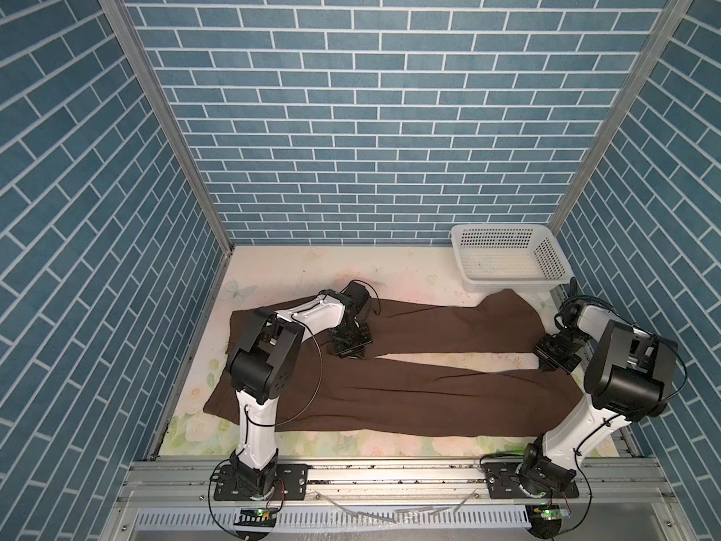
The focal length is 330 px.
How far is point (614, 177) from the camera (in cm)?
91.3
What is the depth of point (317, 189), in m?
1.083
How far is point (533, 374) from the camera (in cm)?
91.6
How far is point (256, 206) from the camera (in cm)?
112.4
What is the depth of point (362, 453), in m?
0.797
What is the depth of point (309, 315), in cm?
60.9
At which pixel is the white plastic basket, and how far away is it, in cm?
(489, 258), 119.9 cm
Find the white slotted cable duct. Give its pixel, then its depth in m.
(410, 517), 0.717 m
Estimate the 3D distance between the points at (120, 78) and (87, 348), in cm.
60.3
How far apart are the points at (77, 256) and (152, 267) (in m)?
0.213
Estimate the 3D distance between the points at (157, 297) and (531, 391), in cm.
101.9
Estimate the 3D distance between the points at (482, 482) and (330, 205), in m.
0.895
